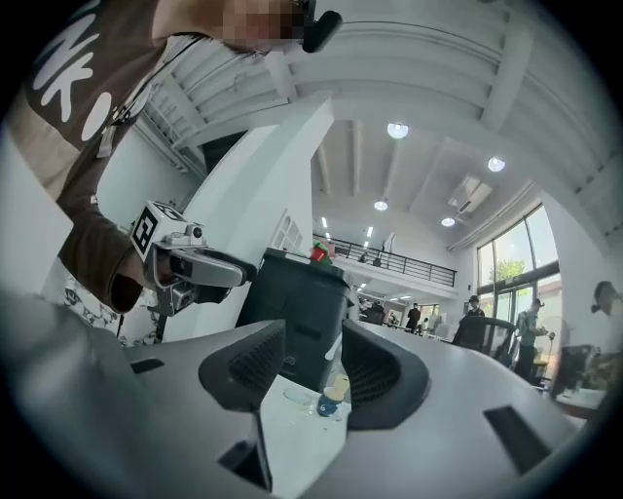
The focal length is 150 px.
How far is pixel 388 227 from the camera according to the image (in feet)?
21.286

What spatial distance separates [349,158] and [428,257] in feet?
18.443

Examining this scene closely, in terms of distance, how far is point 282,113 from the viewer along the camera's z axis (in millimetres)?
1183

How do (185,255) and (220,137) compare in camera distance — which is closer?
(185,255)

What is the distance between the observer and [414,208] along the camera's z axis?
5.906m

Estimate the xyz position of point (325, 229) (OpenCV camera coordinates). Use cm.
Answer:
(67.4, -96.1, 761.9)

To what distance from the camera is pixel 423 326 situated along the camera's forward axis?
17.419 feet

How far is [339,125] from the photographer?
4199 mm

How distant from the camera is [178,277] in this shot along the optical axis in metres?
0.163

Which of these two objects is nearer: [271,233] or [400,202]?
[271,233]

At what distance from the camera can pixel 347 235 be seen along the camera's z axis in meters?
7.127

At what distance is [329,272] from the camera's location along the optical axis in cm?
65.0

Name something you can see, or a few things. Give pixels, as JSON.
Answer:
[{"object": "blue cup", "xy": [331, 396]}]

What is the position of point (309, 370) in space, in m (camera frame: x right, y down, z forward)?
(-0.016, 0.550, 0.545)

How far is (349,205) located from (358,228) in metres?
1.228

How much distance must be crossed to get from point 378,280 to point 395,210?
3479 mm

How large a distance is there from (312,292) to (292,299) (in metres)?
0.103
